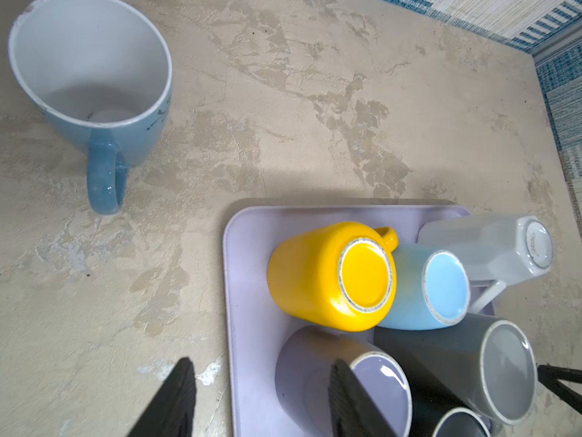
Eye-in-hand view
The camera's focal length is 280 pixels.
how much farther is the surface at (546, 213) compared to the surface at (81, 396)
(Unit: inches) 14.0 inches
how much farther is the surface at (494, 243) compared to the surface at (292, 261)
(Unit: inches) 2.8 inches
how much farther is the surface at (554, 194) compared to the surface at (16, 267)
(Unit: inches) 15.3 inches
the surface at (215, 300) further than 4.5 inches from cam yes
